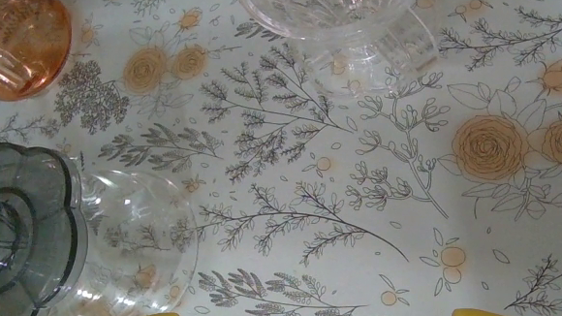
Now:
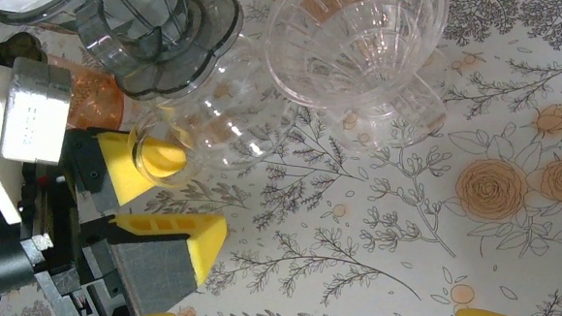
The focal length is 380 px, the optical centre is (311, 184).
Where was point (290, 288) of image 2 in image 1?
[266, 246]
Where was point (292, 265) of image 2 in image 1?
[269, 221]
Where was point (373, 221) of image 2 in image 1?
[361, 177]
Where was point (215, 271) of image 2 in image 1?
[181, 226]
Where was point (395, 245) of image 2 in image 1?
[384, 203]
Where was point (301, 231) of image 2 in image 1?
[280, 185]
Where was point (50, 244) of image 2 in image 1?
out of view
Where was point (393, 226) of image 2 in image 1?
[383, 183]
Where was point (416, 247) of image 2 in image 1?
[406, 206]
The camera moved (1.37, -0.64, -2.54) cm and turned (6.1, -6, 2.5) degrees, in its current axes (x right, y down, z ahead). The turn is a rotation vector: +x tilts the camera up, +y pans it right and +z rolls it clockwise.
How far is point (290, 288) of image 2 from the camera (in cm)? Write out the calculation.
Same point in image 1: (266, 246)
Lens distortion: small
With the camera's turn undone = (266, 246) rotated by (-6.1, 6, -2.5) degrees = (309, 289)
Disparity in x = 309 − 290 = 19 px
Pixels from centre = 309 − 311 = -2 px
Depth = (focal length × move right − pixels from centre × move ahead) / disparity = (380 × 1.37 − (-2) × (-2.54)) / 19 = (520.6 − 5.08) / 19 = 515.52 / 19 = 27.1 cm
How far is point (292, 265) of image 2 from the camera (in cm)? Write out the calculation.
Same point in image 1: (269, 221)
Lens distortion: small
With the camera's turn undone = (269, 221) rotated by (-6.1, 6, -2.5) degrees = (311, 263)
Disparity in x = 311 − 292 = 19 px
Pixels from centre = 311 − 311 = 0 px
Depth = (focal length × move right − pixels from centre × move ahead) / disparity = (380 × 1.37 − 0 × (-2.54)) / 19 = (520.6 − 0) / 19 = 520.6 / 19 = 27.4 cm
